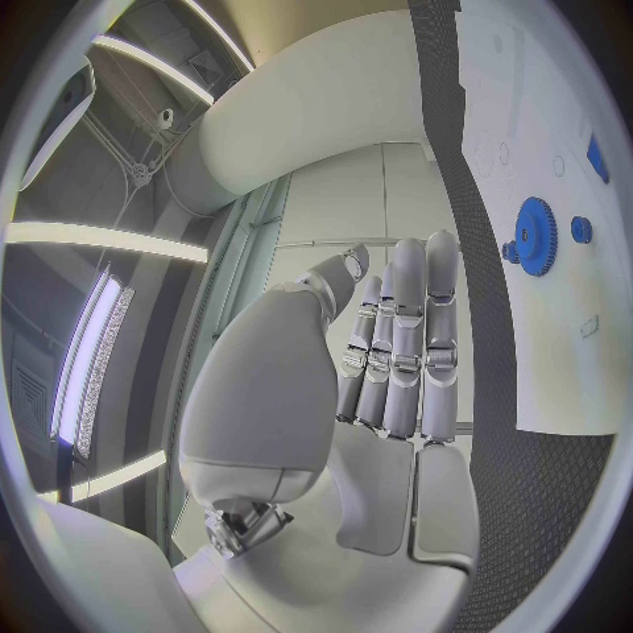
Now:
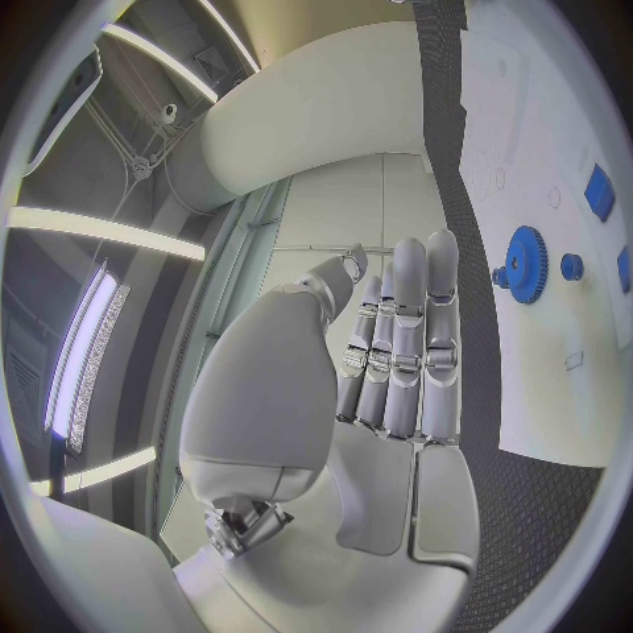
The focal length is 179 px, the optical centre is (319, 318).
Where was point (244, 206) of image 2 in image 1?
[245, 206]
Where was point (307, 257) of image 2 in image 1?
[311, 253]
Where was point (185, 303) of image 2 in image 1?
[190, 307]
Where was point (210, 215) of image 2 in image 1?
[211, 217]
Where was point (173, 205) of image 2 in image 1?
[174, 209]
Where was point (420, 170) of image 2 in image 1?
[421, 158]
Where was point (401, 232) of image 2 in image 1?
[405, 220]
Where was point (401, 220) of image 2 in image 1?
[404, 210]
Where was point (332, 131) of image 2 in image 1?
[331, 124]
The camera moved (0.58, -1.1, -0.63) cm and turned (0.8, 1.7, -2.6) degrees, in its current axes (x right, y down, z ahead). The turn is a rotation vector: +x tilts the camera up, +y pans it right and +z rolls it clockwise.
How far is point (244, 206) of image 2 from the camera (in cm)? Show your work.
In image 1: (245, 206)
Lens distortion: too large to triangulate
Depth: about 181.3 cm
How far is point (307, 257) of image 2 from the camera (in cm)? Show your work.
In image 1: (311, 253)
Lens distortion: too large to triangulate
Depth: about 127.7 cm
